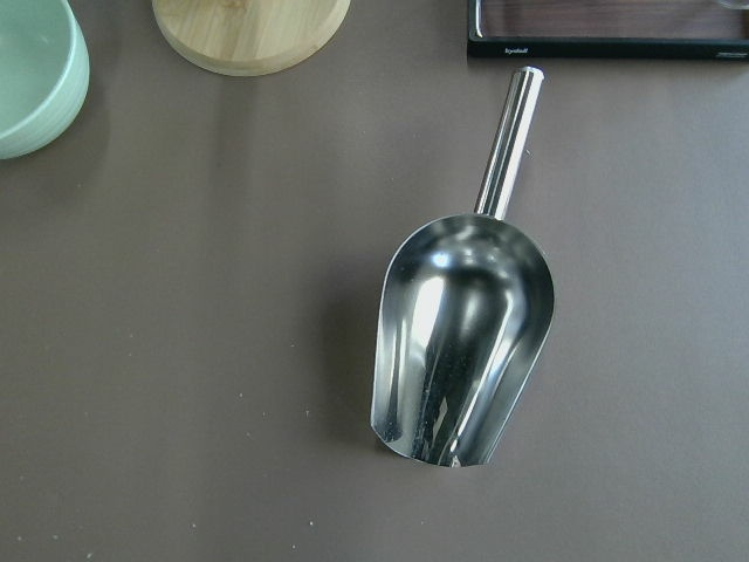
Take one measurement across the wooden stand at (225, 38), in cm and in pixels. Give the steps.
Physical size ≈ 12.0 cm
Endpoints: (165, 38), (330, 38)
Apparent size = 330 − 165 = 165 px
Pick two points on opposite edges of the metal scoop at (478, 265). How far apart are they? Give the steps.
Physical size ≈ 8.7 cm
Endpoints: (395, 254), (551, 275)
Apparent size = √((551 − 395)² + (275 − 254)²) = 157 px
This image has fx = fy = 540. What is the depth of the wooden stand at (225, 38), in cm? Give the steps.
Depth = focal length × physical size / apparent size = 540 × 12.0 / 165 = 39.3 cm
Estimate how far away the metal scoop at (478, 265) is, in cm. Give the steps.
Depth = focal length × physical size / apparent size = 540 × 8.7 / 157 = 29.9 cm
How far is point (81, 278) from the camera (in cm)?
36.1
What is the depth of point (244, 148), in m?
0.378
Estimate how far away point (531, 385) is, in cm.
33.0
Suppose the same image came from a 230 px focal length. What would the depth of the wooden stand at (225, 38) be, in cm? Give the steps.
Depth = focal length × physical size / apparent size = 230 × 12.0 / 165 = 16.7 cm
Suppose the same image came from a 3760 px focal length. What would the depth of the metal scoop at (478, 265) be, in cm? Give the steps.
Depth = focal length × physical size / apparent size = 3760 × 8.7 / 157 = 208.4 cm
